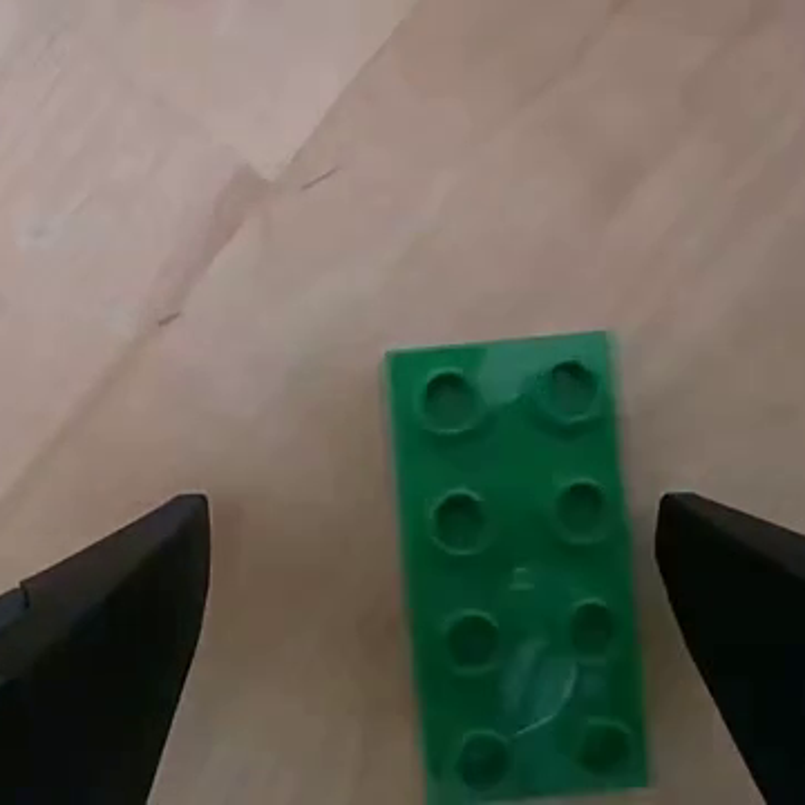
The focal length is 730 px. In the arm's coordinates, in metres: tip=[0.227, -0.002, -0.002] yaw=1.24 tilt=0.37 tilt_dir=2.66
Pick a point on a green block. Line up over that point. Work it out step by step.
Green block: at (502, 403)
Where the gripper would land: (428, 536)
Error right in the image ~ 0.009 m
Error up in the image ~ 0.020 m
Image right, in the arm's axes = (cos(yaw), sin(yaw)) = (cos(1.24), sin(1.24)) = (0.325, 0.946)
Image up, in the arm's axes = (-sin(yaw), cos(yaw)) = (-0.946, 0.325)
Move = error right * image right + error up * image up = 0.009 * (0.325, 0.946) + 0.020 * (-0.946, 0.325) = (-0.016, 0.015) m
Target = tip + move = (0.227, -0.002) + (-0.016, 0.015) = (0.211, 0.013) m
Length of the move = sqrt((-0.016)**2 + 0.015**2) = 0.022 m
Lined up before moving (within 0.02 m)? 0.022 >= 0.02, so no
